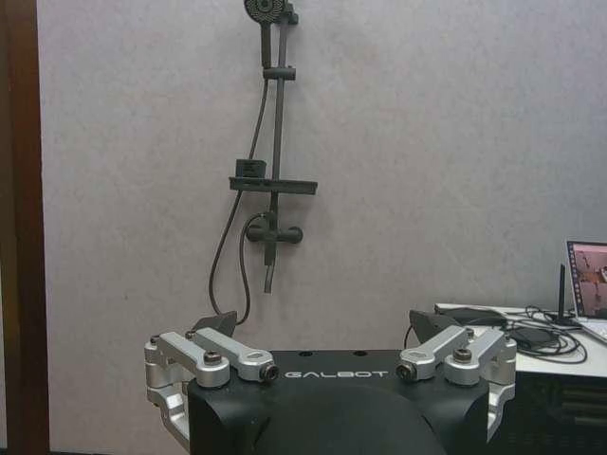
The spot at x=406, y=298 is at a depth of 4 feet.
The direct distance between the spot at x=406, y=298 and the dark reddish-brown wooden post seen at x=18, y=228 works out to 4 feet.
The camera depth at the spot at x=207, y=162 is 4 feet.
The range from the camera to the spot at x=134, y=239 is 4 feet.
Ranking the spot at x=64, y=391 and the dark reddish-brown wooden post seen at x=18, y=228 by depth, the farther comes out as the spot at x=64, y=391.
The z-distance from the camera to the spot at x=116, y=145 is 4 feet.
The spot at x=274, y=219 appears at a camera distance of 4 feet.
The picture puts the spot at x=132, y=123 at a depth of 4 feet.
